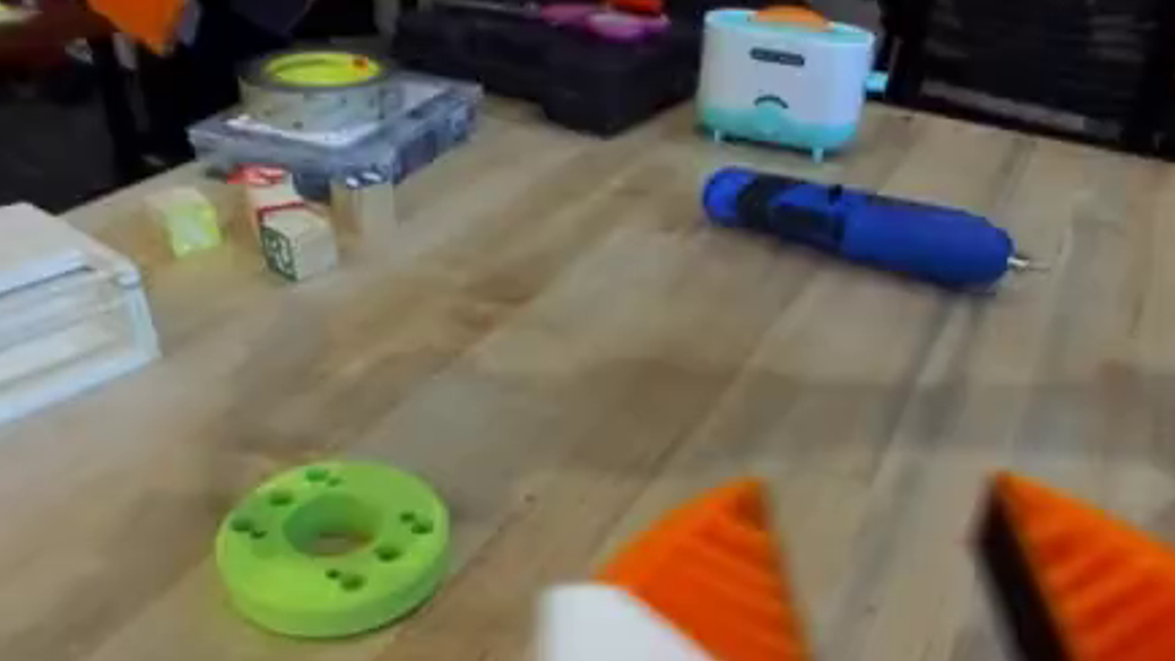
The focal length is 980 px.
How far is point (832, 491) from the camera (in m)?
0.46
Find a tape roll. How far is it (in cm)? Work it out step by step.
Position in the image: (315, 90)
Edges: (242, 90), (402, 90)
Apparent size = 402 - 242 = 160 px
Real size ~ 10.9 cm
Depth = focal length * real size / apparent size = 980 * 10.9 / 160 = 66.8 cm
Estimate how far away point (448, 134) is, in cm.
75.7
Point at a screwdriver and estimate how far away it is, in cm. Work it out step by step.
Position in the image: (935, 242)
Edges: (708, 186), (1034, 267)
Apparent size = sqrt((1034 - 708)**2 + (267 - 186)**2) = 336 px
Real size ~ 22.6 cm
Depth = focal length * real size / apparent size = 980 * 22.6 / 336 = 65.9 cm
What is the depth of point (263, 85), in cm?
68.4
